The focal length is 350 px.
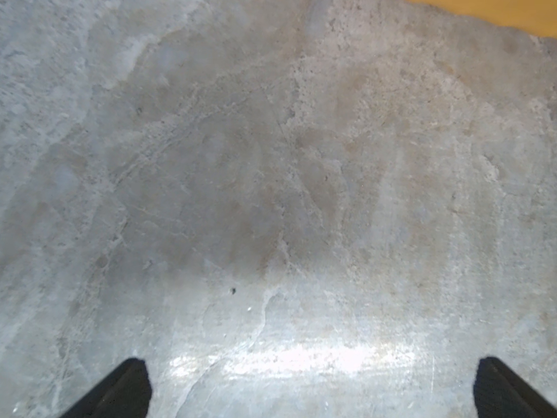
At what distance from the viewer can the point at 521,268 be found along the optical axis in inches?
6.72

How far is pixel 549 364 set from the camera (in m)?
0.179

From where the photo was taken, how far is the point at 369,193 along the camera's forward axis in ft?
0.514

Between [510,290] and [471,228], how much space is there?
3.9cm

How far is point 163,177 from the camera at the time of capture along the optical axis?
0.478ft

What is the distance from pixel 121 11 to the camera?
0.136 meters

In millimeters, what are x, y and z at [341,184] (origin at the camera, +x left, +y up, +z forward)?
(-29, 11, 154)

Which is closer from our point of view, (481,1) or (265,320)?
(481,1)

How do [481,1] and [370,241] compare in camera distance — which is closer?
[481,1]

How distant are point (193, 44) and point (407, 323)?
152 millimetres

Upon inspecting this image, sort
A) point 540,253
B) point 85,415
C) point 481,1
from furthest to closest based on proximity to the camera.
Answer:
point 540,253 → point 481,1 → point 85,415

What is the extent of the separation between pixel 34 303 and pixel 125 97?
8.1 centimetres

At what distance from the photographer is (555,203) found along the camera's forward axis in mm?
169

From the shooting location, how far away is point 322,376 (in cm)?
16.4

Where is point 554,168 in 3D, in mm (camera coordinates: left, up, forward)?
(-146, 20, 167)

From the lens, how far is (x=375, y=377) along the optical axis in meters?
0.167

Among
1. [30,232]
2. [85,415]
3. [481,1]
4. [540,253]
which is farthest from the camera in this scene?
[540,253]

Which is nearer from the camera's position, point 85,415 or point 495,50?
point 85,415

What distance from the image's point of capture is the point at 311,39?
145 mm

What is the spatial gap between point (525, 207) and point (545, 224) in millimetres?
15

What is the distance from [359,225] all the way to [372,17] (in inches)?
3.53

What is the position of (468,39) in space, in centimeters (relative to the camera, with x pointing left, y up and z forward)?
(-9.3, 7.8, 15.3)
